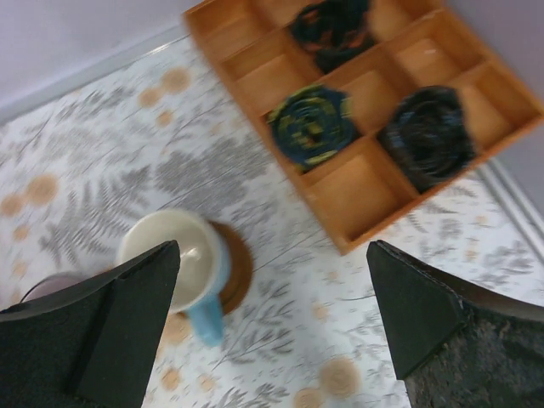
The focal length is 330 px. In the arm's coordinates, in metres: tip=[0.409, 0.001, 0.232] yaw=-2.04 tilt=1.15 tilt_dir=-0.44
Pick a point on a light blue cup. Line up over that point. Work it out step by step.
Light blue cup: at (154, 231)
Spot straight below the gripper: (289, 279)
Error right in the picture ≈ -0.113 m
Error up in the picture ≈ 0.036 m
Picture right, in the arm's axes = (cos(yaw), sin(yaw)) = (cos(-2.04), sin(-2.04)) = (-0.452, -0.892)
Picture up, in the arm's axes = (-sin(yaw), cos(yaw)) = (0.892, -0.452)
Move = error right · picture right + error up · picture up = -0.113 · (-0.452, -0.892) + 0.036 · (0.892, -0.452) = (0.083, 0.085) m
Target = tip + move = (0.409, 0.001) + (0.083, 0.085) = (0.492, 0.086) m
Distance to move = √(0.083² + 0.085²) = 0.119 m
Already lined up (within 0.02 m)? 0.119 ≥ 0.02, so no
